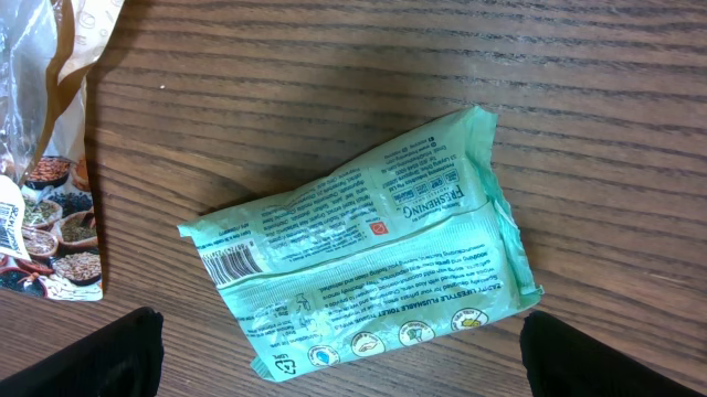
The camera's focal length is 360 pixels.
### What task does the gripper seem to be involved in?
It seems to be getting ready to pick up a packet from a wooden surface.

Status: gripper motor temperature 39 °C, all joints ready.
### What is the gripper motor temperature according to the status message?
The gripper motor temperature is 39 °C.

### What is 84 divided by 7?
12

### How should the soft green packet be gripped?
Gently, without squeezing hard

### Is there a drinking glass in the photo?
No, there is no drinking glass in the photo.

### Depth of the brown wood-grain tabletop near column 619, row 131 from the viewer, in centimeters?
12.5

### Distance, the brown wood-grain tabletop near column 619, row 131 to the spot at pixel column 502, row 312, in centimeters?
7.6

